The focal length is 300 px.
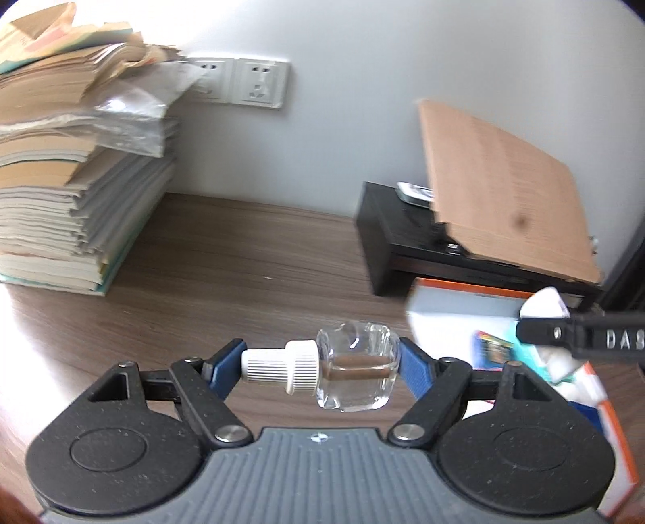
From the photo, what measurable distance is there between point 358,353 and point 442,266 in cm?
25.1

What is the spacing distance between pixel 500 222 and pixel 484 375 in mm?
334

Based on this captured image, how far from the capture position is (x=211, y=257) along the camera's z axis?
0.348 m

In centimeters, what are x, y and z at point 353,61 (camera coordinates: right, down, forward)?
(5.0, -31.3, 36.2)

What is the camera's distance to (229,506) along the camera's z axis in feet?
0.126

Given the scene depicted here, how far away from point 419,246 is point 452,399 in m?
0.264

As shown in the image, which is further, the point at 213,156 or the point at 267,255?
the point at 213,156

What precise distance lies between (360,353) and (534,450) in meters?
0.081

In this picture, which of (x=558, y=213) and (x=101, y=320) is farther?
(x=558, y=213)

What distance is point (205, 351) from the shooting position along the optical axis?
24.6 centimetres

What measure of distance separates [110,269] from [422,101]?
48.6 centimetres

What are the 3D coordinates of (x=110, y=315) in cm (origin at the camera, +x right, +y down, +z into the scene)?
(-21.0, 4.3, 24.5)

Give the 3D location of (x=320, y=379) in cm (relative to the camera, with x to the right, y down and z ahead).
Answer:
(0.0, 4.4, 11.8)

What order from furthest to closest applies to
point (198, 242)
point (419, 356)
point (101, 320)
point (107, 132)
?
point (198, 242) > point (101, 320) > point (107, 132) > point (419, 356)

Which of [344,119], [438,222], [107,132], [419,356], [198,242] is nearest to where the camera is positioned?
[419,356]

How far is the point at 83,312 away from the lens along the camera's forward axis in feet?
0.772

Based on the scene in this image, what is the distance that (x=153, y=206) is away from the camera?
38.9 cm

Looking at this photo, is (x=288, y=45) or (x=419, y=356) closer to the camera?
(x=419, y=356)

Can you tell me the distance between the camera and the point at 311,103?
0.402m

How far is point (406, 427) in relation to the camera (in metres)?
0.060

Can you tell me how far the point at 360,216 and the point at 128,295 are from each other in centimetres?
34.4

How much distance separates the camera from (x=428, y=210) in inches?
16.26

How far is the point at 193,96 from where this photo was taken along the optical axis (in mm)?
377
